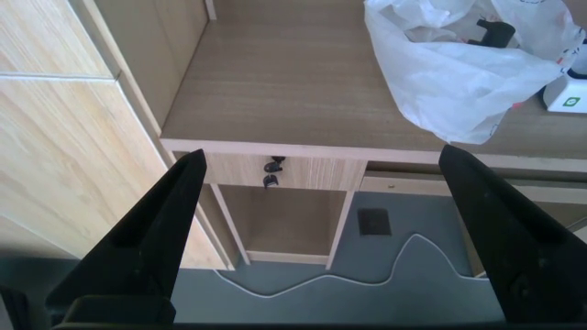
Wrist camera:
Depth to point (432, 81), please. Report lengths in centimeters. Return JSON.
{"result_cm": 39.6}
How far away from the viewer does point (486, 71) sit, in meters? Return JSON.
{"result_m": 0.369}
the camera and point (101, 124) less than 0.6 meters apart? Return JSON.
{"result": true}
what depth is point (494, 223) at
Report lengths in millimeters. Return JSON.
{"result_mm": 96}
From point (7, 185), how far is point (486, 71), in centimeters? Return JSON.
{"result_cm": 77.6}
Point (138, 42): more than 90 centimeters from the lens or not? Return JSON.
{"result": false}
